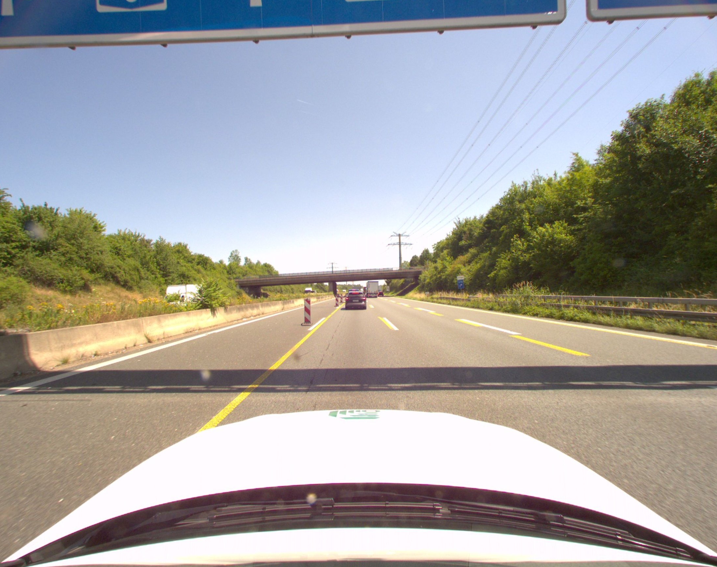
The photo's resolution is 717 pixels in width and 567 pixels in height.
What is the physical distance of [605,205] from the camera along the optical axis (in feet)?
84.0

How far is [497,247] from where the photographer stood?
41.5 metres

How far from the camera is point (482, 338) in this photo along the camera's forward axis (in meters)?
9.91

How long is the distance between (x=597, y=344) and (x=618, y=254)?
15.0m

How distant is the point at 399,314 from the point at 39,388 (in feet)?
58.5

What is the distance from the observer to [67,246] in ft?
122

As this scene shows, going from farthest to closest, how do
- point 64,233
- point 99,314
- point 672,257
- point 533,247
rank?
point 64,233 > point 533,247 > point 672,257 > point 99,314

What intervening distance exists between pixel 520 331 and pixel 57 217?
51.2m

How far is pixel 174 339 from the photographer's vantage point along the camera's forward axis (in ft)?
34.2

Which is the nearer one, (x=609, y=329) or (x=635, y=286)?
(x=609, y=329)

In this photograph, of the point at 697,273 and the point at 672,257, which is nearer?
the point at 697,273

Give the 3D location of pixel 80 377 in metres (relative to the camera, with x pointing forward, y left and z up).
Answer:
(5.76, 5.19, -1.73)

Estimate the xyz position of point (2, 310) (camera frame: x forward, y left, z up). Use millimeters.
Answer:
(7506, 8675, -666)

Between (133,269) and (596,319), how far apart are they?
55674 millimetres

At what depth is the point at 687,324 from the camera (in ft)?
34.2

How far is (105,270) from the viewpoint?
1651 inches

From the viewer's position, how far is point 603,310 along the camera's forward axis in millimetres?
14242

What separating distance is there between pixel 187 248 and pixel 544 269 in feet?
240

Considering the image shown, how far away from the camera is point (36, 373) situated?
605 centimetres

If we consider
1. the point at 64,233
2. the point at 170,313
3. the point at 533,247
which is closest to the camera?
the point at 170,313

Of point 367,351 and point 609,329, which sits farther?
point 609,329

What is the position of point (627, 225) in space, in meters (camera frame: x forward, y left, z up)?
(20.25, -16.64, 3.52)

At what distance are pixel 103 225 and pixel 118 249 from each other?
12.9ft
